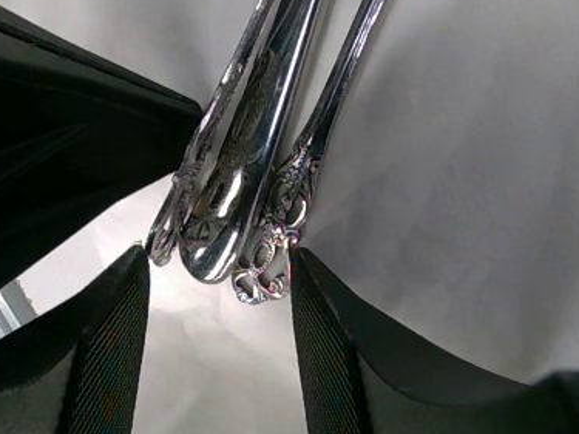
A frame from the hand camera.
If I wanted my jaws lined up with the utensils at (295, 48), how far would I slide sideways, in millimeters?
Roughly 17 millimeters to the right.
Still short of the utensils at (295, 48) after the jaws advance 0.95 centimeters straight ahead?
yep
